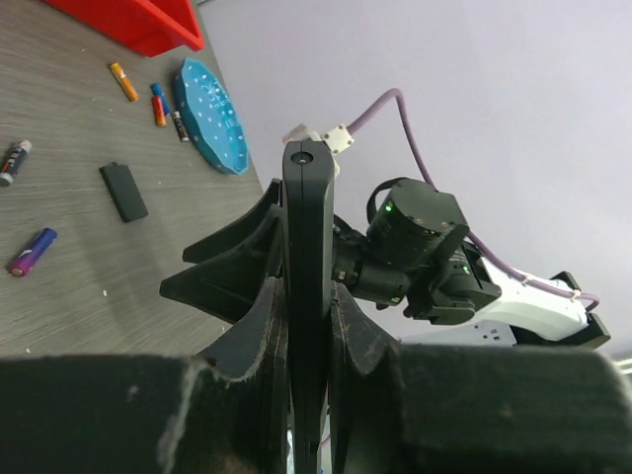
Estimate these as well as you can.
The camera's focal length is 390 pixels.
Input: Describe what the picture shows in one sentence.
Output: A wrist camera looks past a dark gripper at a wooden-looking table holding a blue dish, a red container, several small battery-like cylinders and a flat black rectangular object, with another black and white robot arm on the right.
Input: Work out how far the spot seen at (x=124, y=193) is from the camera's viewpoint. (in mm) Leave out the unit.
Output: 380
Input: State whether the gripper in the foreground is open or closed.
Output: The gripper appears closed, with its fingers together.
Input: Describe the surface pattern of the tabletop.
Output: The tabletop has a greyish-brown wood-grain pattern.
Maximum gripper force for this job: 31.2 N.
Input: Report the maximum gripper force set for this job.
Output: The maximum gripper force is 31.2 N.
